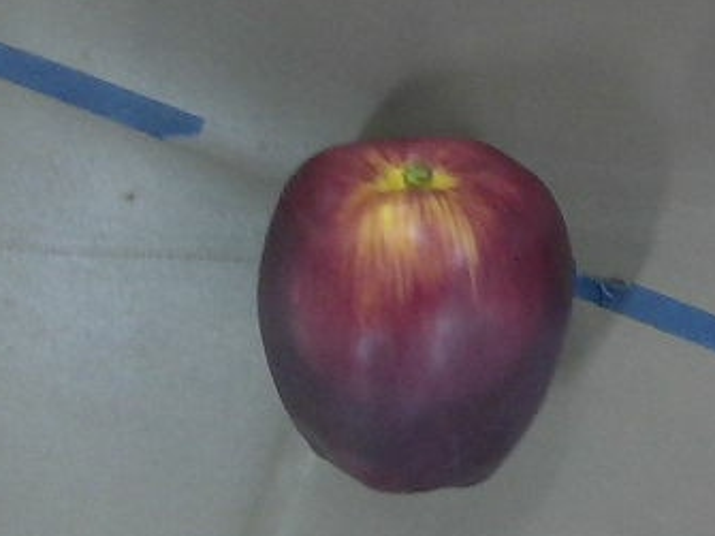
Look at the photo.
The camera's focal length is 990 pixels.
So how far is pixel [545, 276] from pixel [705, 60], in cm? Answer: 7.8 cm
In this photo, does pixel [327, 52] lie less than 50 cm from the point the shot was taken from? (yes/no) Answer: yes
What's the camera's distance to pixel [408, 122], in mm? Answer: 265 mm
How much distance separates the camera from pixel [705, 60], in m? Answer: 0.246 m
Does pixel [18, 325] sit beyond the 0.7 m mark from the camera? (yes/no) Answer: no
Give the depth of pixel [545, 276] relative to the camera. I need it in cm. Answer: 21.8 cm
